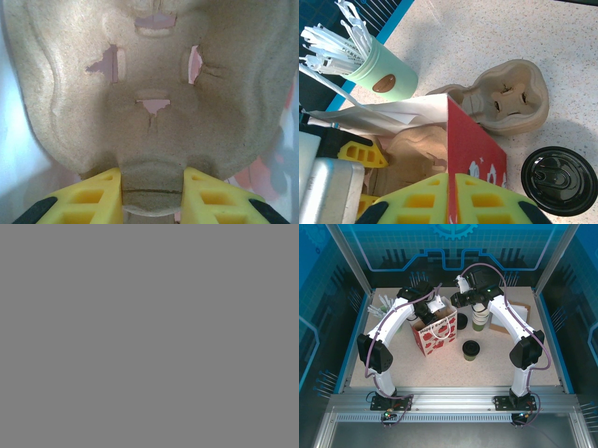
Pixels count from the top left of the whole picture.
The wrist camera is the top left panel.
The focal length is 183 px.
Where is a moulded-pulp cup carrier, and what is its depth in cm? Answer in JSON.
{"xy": [154, 70], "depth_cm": 10.2}
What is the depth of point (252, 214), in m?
0.054
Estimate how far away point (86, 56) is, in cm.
8.4
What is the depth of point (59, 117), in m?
0.080
